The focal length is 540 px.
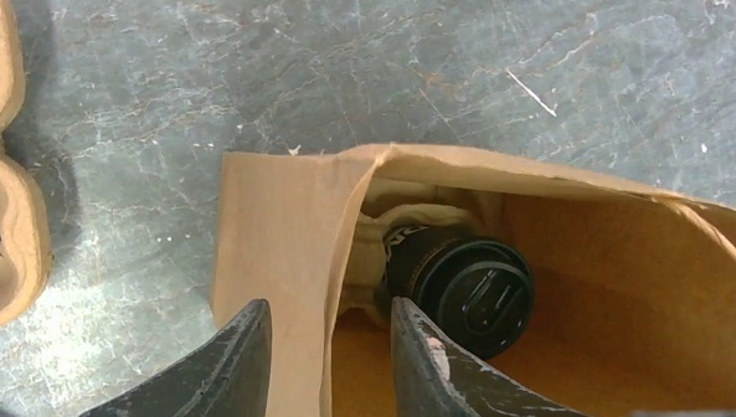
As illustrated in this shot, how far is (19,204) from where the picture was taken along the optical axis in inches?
11.48

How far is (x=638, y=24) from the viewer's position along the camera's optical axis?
0.552 meters

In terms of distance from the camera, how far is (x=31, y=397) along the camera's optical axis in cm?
36.7

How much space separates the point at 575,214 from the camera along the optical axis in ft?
1.279

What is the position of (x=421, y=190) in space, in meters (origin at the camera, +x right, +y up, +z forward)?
(0.042, 0.014, 0.433)

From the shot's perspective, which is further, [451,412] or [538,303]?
[538,303]

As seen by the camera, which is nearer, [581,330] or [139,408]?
[139,408]

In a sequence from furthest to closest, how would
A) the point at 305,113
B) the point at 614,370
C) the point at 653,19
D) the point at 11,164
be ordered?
1. the point at 653,19
2. the point at 305,113
3. the point at 614,370
4. the point at 11,164

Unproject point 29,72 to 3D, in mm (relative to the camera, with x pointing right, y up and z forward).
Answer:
(-231, 93, 356)

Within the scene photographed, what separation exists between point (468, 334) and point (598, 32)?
345 mm

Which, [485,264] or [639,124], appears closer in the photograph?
[485,264]

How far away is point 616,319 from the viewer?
363mm

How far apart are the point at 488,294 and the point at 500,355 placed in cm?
7.4

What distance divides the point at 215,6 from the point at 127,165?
0.439 feet

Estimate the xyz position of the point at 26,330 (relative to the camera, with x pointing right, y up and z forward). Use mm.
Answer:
(-245, -87, 364)

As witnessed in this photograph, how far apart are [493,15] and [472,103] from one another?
0.079m

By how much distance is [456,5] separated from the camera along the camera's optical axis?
0.474 m

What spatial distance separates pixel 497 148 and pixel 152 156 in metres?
0.297

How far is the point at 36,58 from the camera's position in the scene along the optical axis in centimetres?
35.7

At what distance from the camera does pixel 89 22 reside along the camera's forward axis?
368mm

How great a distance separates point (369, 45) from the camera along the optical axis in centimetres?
44.7

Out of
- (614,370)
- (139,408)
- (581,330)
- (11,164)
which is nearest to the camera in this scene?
(139,408)

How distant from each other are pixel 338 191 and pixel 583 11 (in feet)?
1.502
